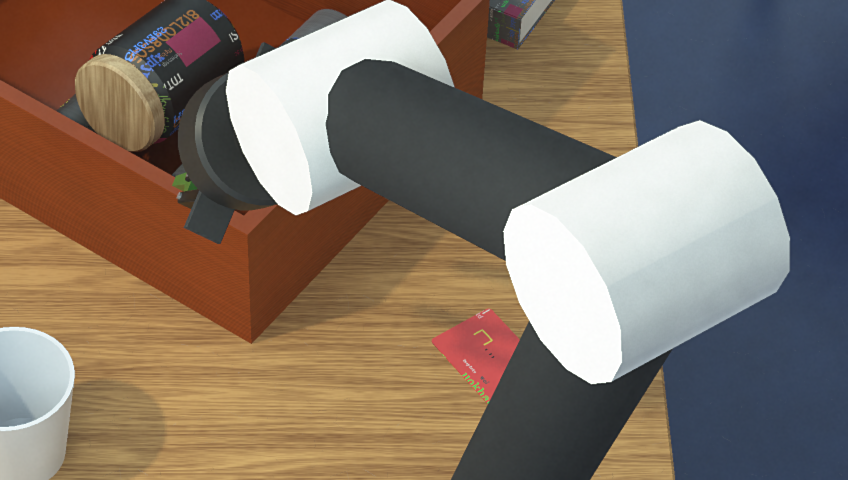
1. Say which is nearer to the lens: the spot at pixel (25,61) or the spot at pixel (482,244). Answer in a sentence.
I'd say the spot at pixel (482,244).
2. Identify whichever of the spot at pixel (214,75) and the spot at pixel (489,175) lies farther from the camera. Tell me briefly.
The spot at pixel (214,75), I'd say.
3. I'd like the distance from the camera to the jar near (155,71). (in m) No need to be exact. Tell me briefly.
1.7 metres or so.
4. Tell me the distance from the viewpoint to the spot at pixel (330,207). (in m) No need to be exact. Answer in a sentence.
Its depth is about 1.7 metres.
